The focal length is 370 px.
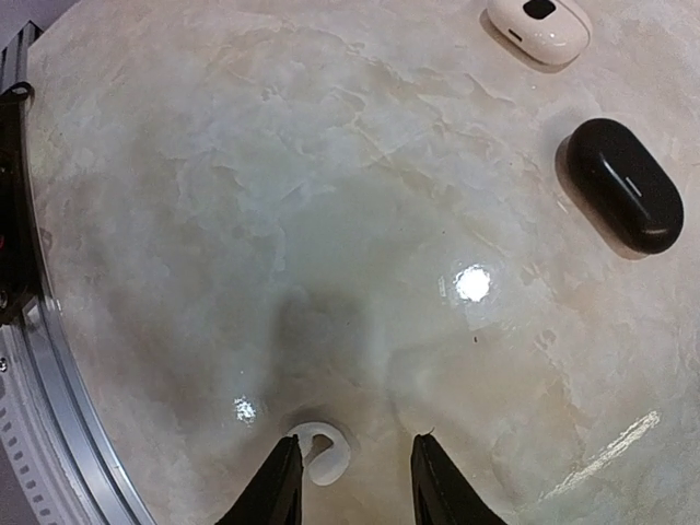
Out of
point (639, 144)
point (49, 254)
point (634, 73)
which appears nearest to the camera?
point (639, 144)

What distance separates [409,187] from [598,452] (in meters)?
0.149

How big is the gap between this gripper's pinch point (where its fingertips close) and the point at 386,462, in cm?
5.9

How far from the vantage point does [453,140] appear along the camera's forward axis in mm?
156

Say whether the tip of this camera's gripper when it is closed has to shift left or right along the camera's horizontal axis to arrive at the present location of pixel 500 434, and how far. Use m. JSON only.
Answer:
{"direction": "right", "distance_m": 0.061}

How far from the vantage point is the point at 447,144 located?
0.514 feet

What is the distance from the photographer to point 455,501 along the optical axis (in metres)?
0.060

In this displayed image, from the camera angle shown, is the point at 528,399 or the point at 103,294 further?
the point at 103,294

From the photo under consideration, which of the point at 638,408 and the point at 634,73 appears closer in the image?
the point at 638,408

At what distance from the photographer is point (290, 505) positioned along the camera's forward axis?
78 mm

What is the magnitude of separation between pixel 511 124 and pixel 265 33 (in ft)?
0.462

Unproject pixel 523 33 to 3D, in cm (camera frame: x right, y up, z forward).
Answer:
(8.3, 10.9, 14.3)

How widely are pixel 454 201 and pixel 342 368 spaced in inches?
3.29

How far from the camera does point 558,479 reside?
12.9cm

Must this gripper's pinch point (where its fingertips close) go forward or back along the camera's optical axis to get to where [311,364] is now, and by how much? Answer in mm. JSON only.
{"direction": "forward", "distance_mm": 58}

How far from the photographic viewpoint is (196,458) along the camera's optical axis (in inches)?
5.97

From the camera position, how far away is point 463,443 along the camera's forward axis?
0.138 m

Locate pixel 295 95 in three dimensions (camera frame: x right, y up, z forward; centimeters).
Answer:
(-2.7, 8.1, 17.0)

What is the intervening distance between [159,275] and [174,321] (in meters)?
0.024

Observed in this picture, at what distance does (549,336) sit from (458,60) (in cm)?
13.6

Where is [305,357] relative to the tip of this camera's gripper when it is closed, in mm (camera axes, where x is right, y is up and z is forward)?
(-20, 12, 59)

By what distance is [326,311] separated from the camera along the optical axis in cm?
15.4

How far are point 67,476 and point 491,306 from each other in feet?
0.866

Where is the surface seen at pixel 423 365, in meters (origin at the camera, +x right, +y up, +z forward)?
(0.029, -0.042, 0.145)

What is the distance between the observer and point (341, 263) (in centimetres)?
15.6

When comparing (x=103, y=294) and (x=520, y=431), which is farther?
(x=103, y=294)

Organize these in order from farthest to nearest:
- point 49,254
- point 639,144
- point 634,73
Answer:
point 49,254 > point 634,73 > point 639,144
